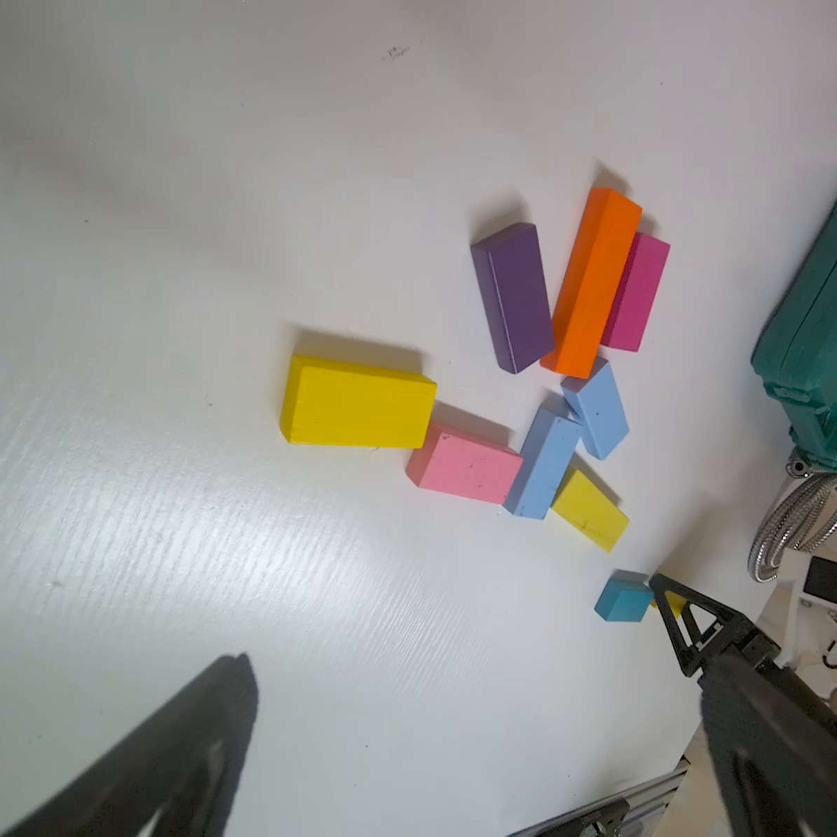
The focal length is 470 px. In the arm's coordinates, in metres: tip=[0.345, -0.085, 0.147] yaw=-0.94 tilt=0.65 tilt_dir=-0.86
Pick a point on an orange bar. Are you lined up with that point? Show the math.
Orange bar: at (609, 224)
Where the gripper would land if it went straight down: (285, 439)
Offset right in the image ~ 0.164 m
Offset up in the image ~ 0.072 m
Image right, in the arm's axes = (cos(yaw), sin(yaw)) = (cos(-0.94), sin(-0.94)) = (0.590, -0.808)
Image up, in the arm's axes = (-sin(yaw), cos(yaw)) = (0.808, 0.590)
Move = offset right * image right + offset up * image up = 0.164 * (0.590, -0.808) + 0.072 * (0.808, 0.590) = (0.155, -0.090) m
New position = tip + move = (0.345, -0.085) + (0.155, -0.090) = (0.500, -0.175) m
Length of the move = sqrt(0.155**2 + (-0.090)**2) = 0.179 m
Lined up (within 0.02 m)? 0.179 >= 0.02, so no
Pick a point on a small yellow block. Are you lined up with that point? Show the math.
Small yellow block: at (353, 405)
Where the gripper would land if it went straight down: (285, 439)
Offset right in the image ~ 0.024 m
Offset up in the image ~ 0.013 m
Image right, in the arm's axes = (cos(yaw), sin(yaw)) = (cos(-0.94), sin(-0.94)) = (0.590, -0.808)
Image up, in the arm's axes = (-sin(yaw), cos(yaw)) = (0.808, 0.590)
Move = offset right * image right + offset up * image up = 0.024 * (0.590, -0.808) + 0.013 * (0.808, 0.590) = (0.025, -0.012) m
New position = tip + move = (0.345, -0.085) + (0.025, -0.012) = (0.370, -0.097) m
Length of the move = sqrt(0.025**2 + (-0.012)**2) = 0.028 m
Lined up (within 0.02 m)? 0.028 >= 0.02, so no
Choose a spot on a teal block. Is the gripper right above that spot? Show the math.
Teal block: at (623, 602)
Where the gripper would land if it went straight down: (285, 439)
Offset right in the image ~ 0.229 m
Offset up in the image ~ -0.202 m
Image right, in the arm's axes = (cos(yaw), sin(yaw)) = (cos(-0.94), sin(-0.94)) = (0.590, -0.808)
Image up, in the arm's axes = (-sin(yaw), cos(yaw)) = (0.808, 0.590)
Move = offset right * image right + offset up * image up = 0.229 * (0.590, -0.808) + (-0.202) * (0.808, 0.590) = (-0.028, -0.304) m
New position = tip + move = (0.345, -0.085) + (-0.028, -0.304) = (0.317, -0.389) m
Length of the move = sqrt((-0.028)**2 + (-0.304)**2) = 0.305 m
Lined up (within 0.02 m)? 0.305 >= 0.02, so no
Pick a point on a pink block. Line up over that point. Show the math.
Pink block: at (637, 291)
Where the gripper would land if it went straight down: (285, 439)
Offset right in the image ~ 0.192 m
Offset up in the image ~ 0.038 m
Image right, in the arm's axes = (cos(yaw), sin(yaw)) = (cos(-0.94), sin(-0.94)) = (0.590, -0.808)
Image up, in the arm's axes = (-sin(yaw), cos(yaw)) = (0.808, 0.590)
Move = offset right * image right + offset up * image up = 0.192 * (0.590, -0.808) + 0.038 * (0.808, 0.590) = (0.144, -0.133) m
New position = tip + move = (0.345, -0.085) + (0.144, -0.133) = (0.489, -0.218) m
Length of the move = sqrt(0.144**2 + (-0.133)**2) = 0.196 m
Lined up already (within 0.02 m)? 0.196 >= 0.02, so no
